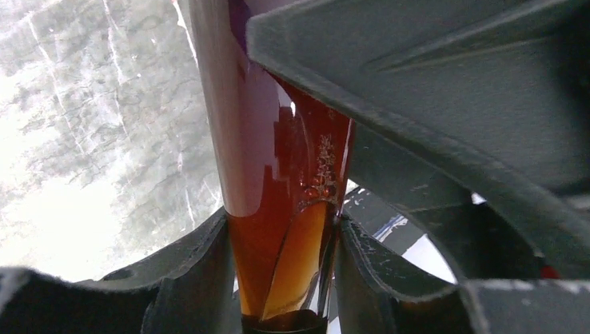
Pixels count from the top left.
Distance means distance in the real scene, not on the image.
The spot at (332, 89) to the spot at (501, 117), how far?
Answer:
3.5 cm.
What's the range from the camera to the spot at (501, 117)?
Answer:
6.6 cm.
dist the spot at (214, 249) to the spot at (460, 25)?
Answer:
7.9 cm.
